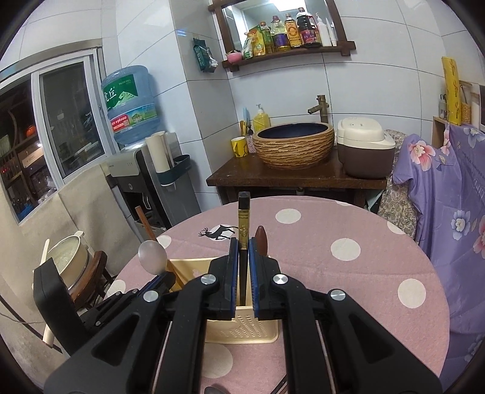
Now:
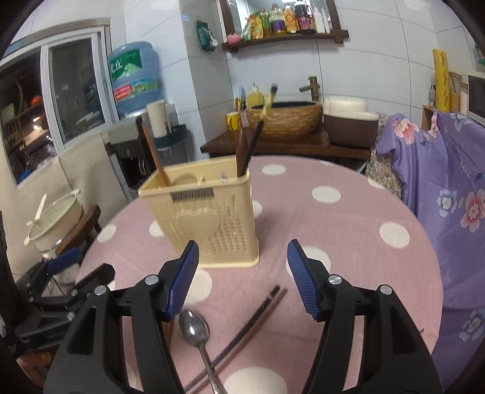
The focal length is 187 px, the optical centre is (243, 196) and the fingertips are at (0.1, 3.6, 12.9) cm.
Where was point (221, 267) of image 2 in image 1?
[241, 343]
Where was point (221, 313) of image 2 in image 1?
[243, 387]
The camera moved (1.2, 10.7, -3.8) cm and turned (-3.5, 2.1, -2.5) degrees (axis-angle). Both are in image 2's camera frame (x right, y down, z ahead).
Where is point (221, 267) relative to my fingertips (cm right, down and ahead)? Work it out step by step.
Same point in image 1: (241, 343)
Lens distortion: too large to triangulate
Depth by eye ~ 28.2 cm
Right of the camera ~ -3.4 cm
Down from the camera ~ 11.4 cm
From the fingertips = (right, down, depth) - fingertips = (-3.4, 11.4, 28.2) - (0.1, 3.6, 12.9) = (-3.5, 7.8, 15.3) cm
Would the fingertips close on that exact spot? no
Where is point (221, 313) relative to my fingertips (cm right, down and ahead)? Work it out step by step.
Same point in image 1: (243, 387)
Lens distortion: too large to triangulate
Depth by eye ~ 21.5 cm
Right of the camera ~ -2.9 cm
Down from the camera ~ 15.8 cm
From the fingertips = (right, down, depth) - fingertips = (-2.9, 15.8, 21.5) - (0.1, 3.6, 12.9) = (-3.0, 12.2, 8.6) cm
Would the fingertips close on that exact spot? no
